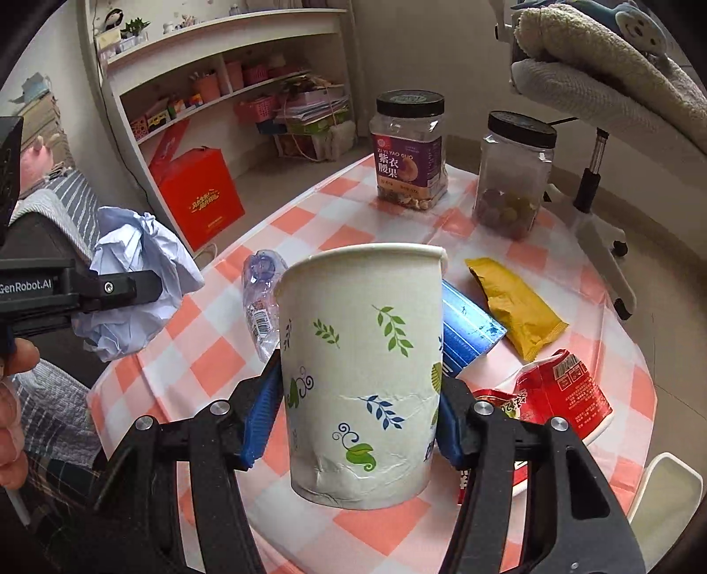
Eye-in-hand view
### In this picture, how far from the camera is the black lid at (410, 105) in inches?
10.8 in

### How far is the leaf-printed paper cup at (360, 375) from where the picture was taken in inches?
2.8 in

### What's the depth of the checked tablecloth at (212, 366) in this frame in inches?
10.4 in

